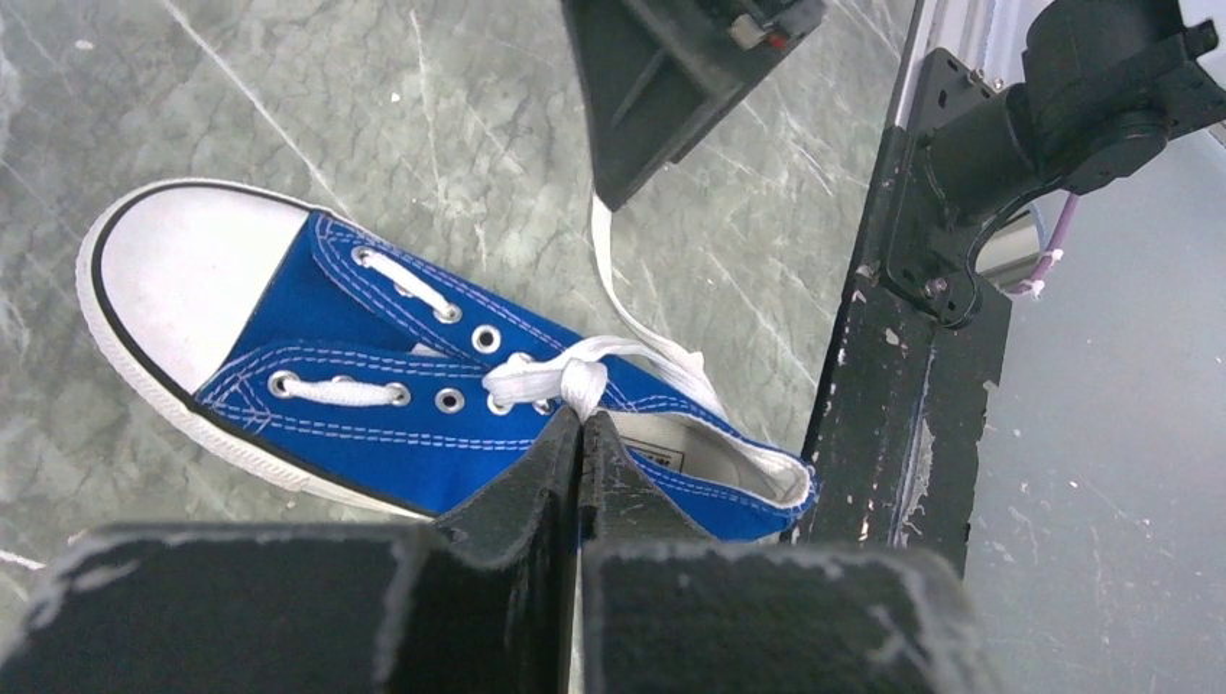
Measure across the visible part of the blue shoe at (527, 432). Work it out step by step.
Physical span ≈ 24.4 cm
Opposite edges: (78, 263), (782, 529)
Span in pixels = √((782 − 78)² + (529 − 263)²) = 753 px
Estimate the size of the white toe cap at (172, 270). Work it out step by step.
Physical span ≈ 5.9 cm
Opposite edges: (128, 348), (223, 183)
Span in pixels = √((223 − 128)² + (348 − 183)²) = 190 px
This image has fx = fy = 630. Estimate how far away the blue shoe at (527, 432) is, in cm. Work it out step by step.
Depth = focal length × physical span / span in pixels = 630 × 24.4 / 753 = 20.4 cm
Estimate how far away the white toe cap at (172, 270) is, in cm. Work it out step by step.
Depth = focal length × physical span / span in pixels = 630 × 5.9 / 190 = 19.6 cm
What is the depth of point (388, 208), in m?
0.260
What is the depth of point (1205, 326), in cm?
52.1
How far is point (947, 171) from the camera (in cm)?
37.9
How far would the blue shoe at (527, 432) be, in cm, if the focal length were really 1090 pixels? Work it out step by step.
Depth = focal length × physical span / span in pixels = 1090 × 24.4 / 753 = 35.3 cm
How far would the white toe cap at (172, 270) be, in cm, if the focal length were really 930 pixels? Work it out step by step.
Depth = focal length × physical span / span in pixels = 930 × 5.9 / 190 = 28.9 cm
